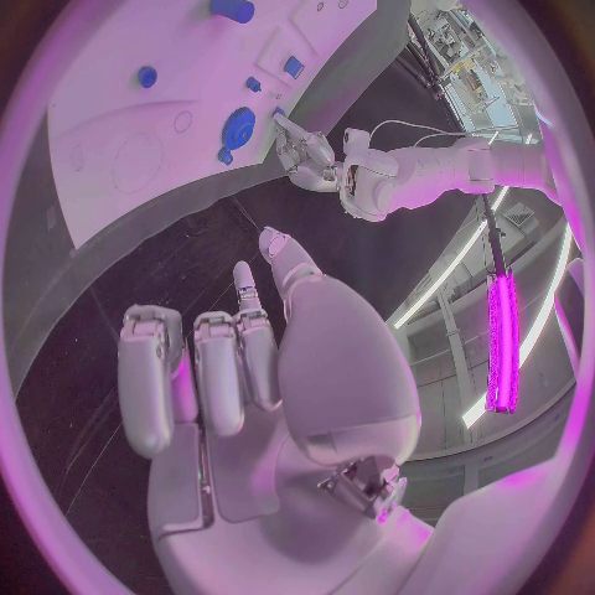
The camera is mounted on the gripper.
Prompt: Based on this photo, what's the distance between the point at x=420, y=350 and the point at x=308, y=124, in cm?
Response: 304.3

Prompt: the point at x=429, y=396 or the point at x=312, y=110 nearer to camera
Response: point at x=312, y=110

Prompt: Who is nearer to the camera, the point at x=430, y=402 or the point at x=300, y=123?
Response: point at x=300, y=123

